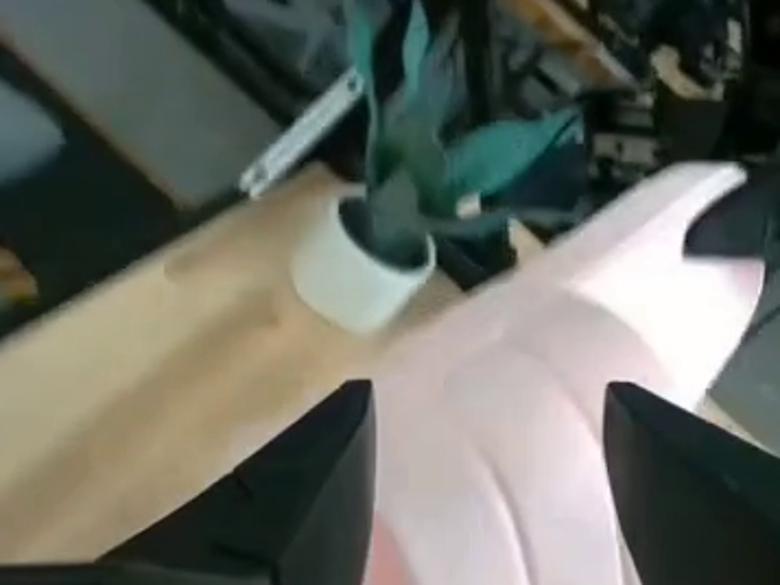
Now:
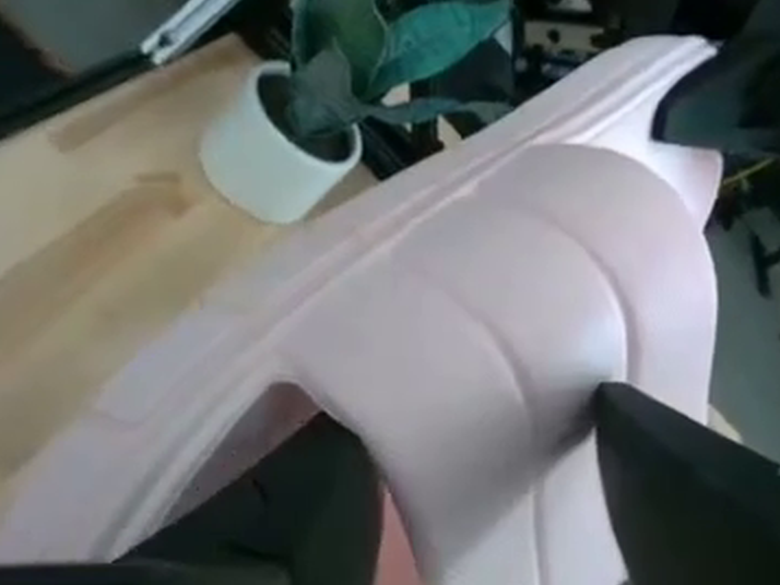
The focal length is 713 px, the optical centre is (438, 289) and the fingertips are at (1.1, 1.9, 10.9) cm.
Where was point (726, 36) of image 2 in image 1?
[759, 160]
